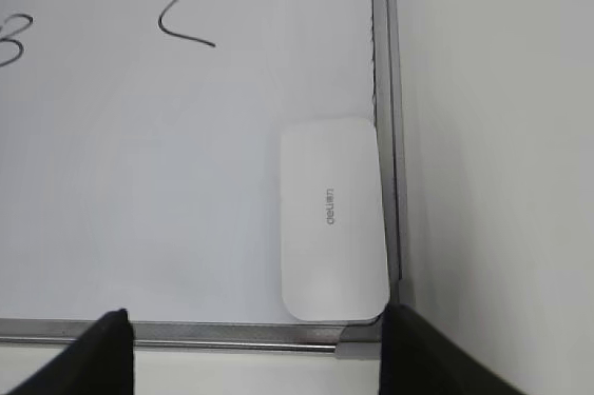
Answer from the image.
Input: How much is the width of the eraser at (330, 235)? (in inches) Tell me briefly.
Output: 2.5 inches or so.
